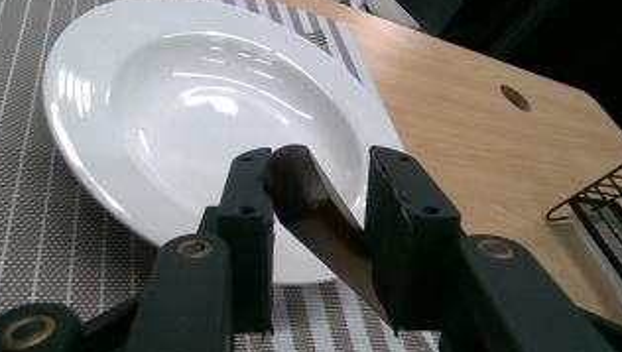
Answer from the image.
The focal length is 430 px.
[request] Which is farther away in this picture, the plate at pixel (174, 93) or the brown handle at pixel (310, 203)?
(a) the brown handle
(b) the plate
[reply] b
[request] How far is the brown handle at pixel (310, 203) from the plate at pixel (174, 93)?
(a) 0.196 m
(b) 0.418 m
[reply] a
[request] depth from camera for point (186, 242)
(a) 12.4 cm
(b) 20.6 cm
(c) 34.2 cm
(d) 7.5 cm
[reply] d
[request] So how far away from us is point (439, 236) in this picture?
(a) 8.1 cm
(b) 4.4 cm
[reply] a
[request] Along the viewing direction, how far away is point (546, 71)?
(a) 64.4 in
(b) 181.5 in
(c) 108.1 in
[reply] a
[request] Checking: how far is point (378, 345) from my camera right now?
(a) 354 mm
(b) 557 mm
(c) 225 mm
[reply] c
